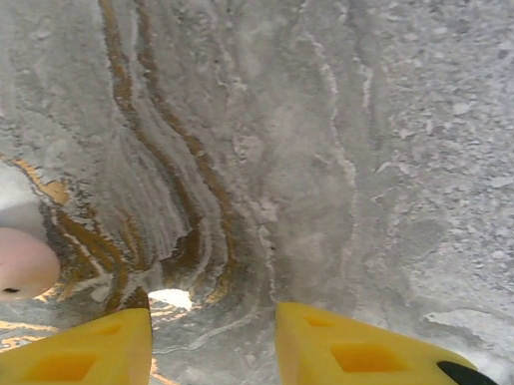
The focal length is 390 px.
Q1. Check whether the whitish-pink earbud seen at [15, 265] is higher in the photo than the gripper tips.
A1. yes

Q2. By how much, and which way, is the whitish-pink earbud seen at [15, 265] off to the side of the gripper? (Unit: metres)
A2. left by 0.043 metres

